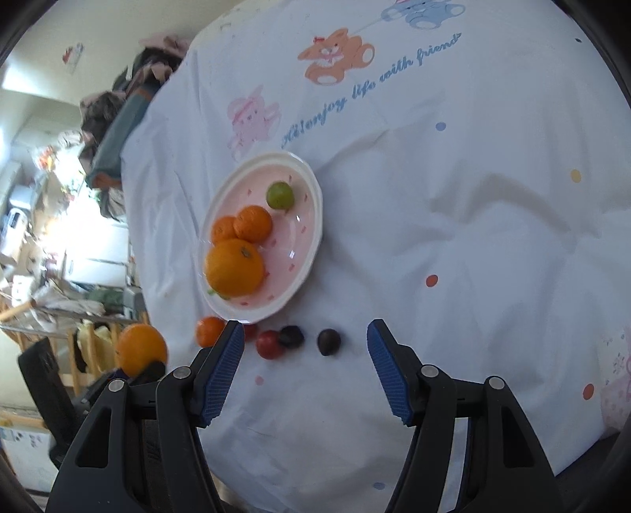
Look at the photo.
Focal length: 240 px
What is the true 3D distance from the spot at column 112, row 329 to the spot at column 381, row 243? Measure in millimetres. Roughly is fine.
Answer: 1837
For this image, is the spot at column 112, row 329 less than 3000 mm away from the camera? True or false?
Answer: true
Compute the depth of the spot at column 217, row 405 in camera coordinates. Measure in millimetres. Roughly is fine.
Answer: 75
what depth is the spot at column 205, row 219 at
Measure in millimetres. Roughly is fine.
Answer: 318
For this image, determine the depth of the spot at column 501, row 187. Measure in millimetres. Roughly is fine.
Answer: 132
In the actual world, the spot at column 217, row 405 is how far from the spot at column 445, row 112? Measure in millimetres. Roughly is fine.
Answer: 260
